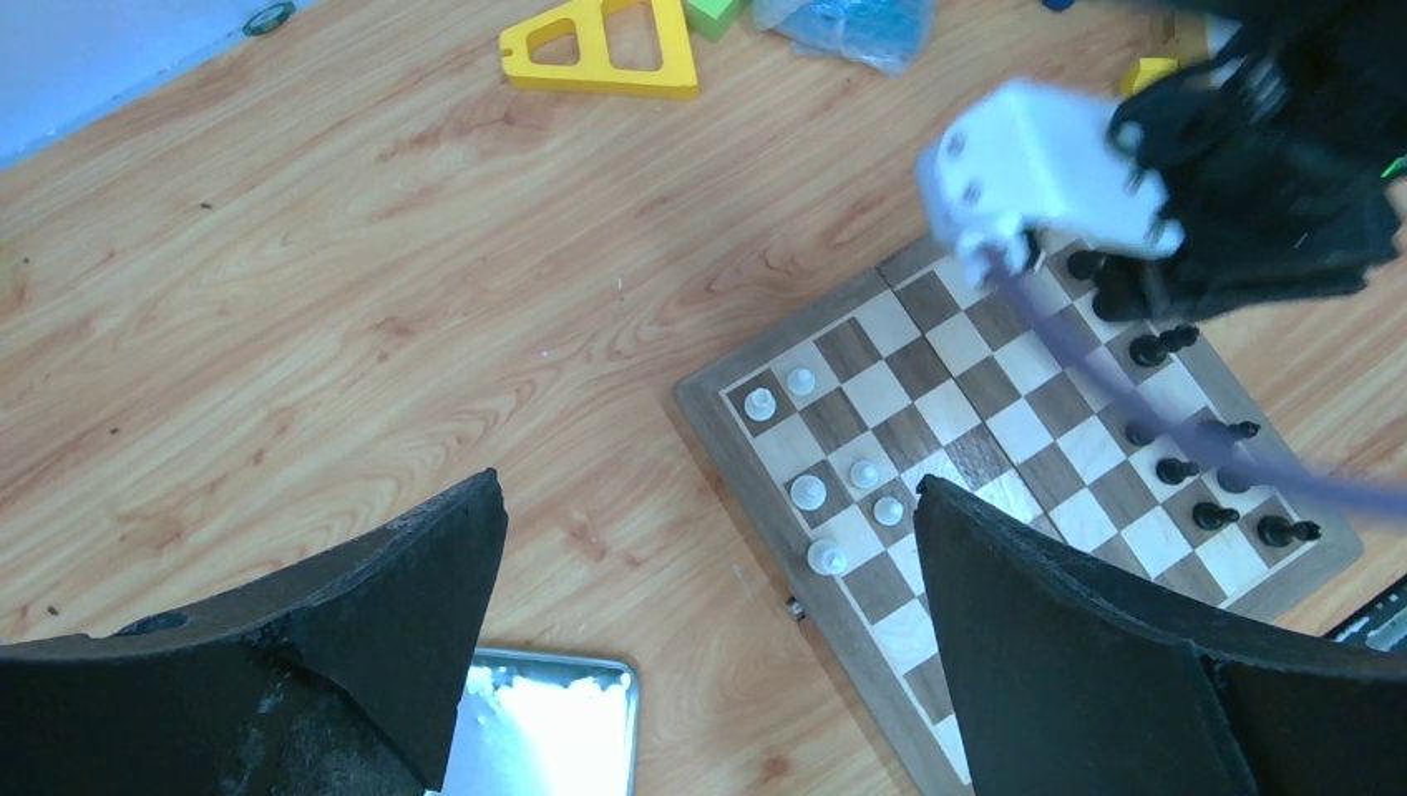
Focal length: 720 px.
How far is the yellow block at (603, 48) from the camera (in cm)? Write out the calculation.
True size ≈ 12.5 cm
Opposite edges: (501, 48), (691, 48)
Apparent size = 691 - 501 = 190 px
Distance = focal length * true size / apparent size = 720 * 12.5 / 190 = 47.4 cm
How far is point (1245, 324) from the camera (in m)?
0.450
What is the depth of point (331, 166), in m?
0.474
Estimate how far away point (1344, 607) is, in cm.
41.7
